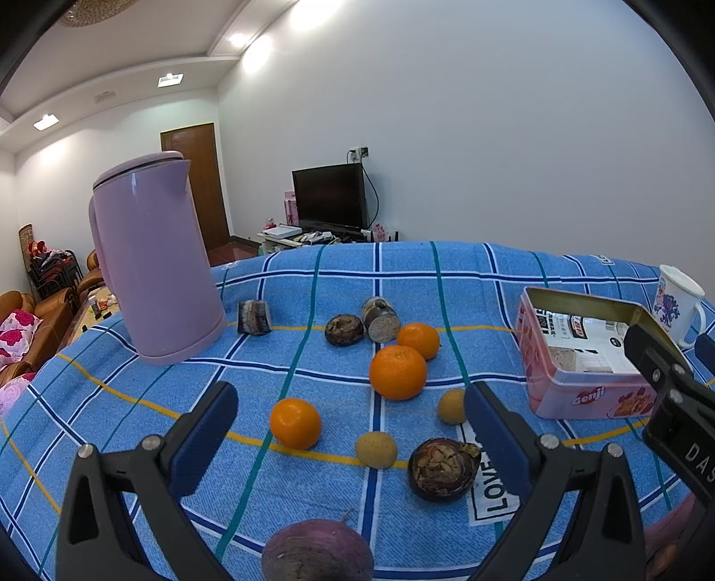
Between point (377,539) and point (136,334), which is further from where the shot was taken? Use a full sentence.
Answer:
In this photo, of point (136,334) and point (377,539), the more distant one is point (136,334).
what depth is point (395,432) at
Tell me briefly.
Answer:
In camera coordinates, point (395,432) has a depth of 0.18 m.
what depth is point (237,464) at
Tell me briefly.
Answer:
Point (237,464) has a depth from the camera of 0.16 m.
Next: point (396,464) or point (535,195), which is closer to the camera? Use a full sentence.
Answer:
Between point (535,195) and point (396,464), the nearer to the camera turns out to be point (396,464).
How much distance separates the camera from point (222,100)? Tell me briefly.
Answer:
By my estimate, point (222,100) is 2.99 m from the camera.
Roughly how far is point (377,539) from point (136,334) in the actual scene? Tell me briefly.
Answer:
The straight-line distance between point (377,539) and point (136,334) is 0.31 m.
